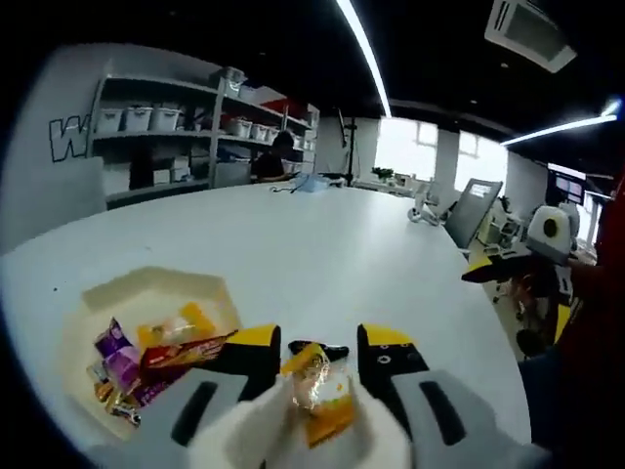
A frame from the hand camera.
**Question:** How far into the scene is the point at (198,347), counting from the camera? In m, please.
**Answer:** 0.109m from the camera.

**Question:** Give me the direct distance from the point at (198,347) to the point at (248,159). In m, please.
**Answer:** It comes to 3.643m.

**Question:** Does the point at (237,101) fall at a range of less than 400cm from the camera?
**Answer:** yep

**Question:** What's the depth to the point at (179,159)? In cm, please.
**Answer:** It's 188.4cm away.

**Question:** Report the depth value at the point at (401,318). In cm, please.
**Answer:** Roughly 21.4cm from the viewpoint.

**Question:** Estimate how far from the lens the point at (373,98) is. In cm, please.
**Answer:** The depth is 394.9cm.

